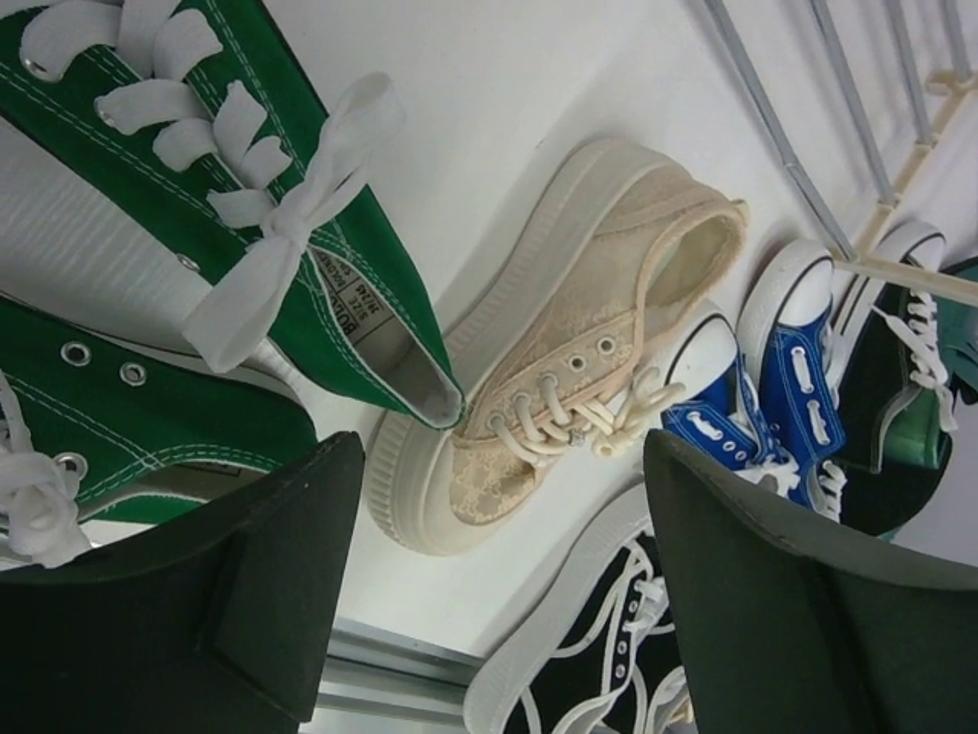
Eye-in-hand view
Seen from the camera, does reaching the green sneaker near (x=185, y=110) from its left put the hand between the beige sneaker near (x=627, y=243) and the green sneaker near (x=185, y=110)?
Answer: No
Moving your eyes downward from the top of the picture, which do you hit first: the blue sneaker near (x=792, y=358) or the green sneaker near (x=185, y=110)?
Answer: The green sneaker
To swap the places of the beige sneaker near (x=627, y=243) and the blue sneaker near (x=792, y=358), which way in the image must the beige sneaker near (x=627, y=243) move, right or left?
Answer: Right
Is the claim 'the green sneaker near (x=185, y=110) is nearer the camera than the beige sneaker near (x=627, y=243)' true?
Answer: Yes
If you spun the picture half a turn, which of the blue sneaker near (x=792, y=358) or the beige sneaker near (x=627, y=243) would sit higher in the frame?
Answer: The blue sneaker
If the robot grabbed at the view's centre and missed the blue sneaker near (x=792, y=358), on which side of the blue sneaker near (x=792, y=358) did that attempt land, right or left?
Answer: Left
